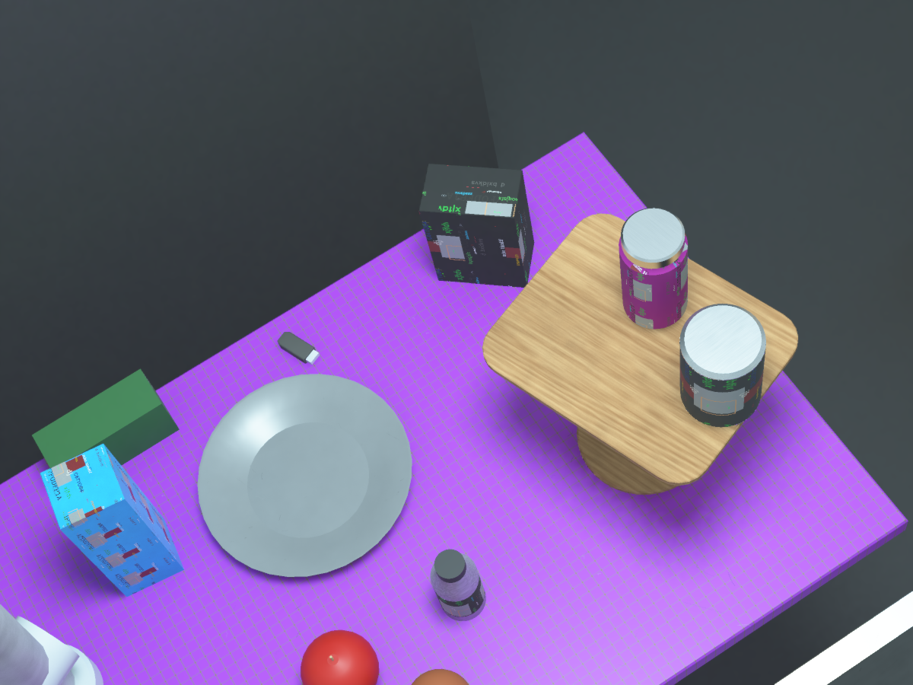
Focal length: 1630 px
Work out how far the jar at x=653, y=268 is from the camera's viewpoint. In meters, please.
1.44 m

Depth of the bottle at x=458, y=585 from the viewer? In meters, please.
1.59 m

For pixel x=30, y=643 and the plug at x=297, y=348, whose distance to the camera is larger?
the plug at x=297, y=348

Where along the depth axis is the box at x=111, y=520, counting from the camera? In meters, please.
1.57 m

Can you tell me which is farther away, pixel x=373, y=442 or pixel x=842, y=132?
pixel x=842, y=132

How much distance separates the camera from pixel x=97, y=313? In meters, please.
2.17 m

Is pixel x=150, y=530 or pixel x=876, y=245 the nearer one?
pixel x=150, y=530

